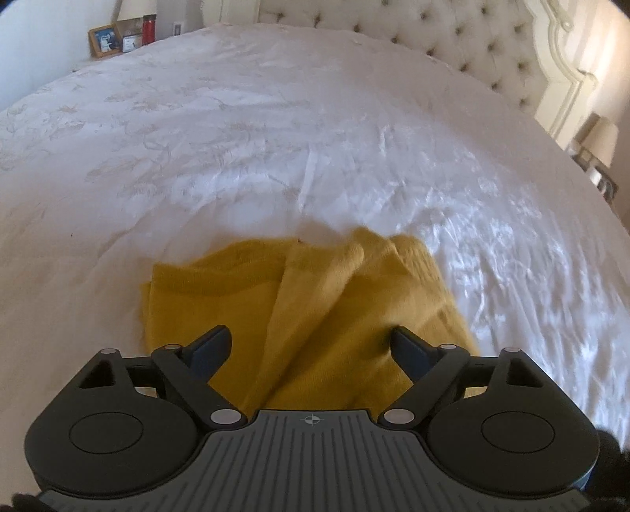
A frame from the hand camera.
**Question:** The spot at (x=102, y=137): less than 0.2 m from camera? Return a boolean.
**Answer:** False

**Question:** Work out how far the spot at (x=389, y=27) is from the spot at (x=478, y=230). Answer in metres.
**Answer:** 0.962 m

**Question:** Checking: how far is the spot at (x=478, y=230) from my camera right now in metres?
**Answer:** 0.348 m

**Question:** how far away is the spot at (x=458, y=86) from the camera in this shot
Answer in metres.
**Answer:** 0.712 m

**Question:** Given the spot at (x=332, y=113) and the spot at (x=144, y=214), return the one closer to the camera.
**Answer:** The spot at (x=144, y=214)

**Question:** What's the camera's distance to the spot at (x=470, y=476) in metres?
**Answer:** 0.041 m

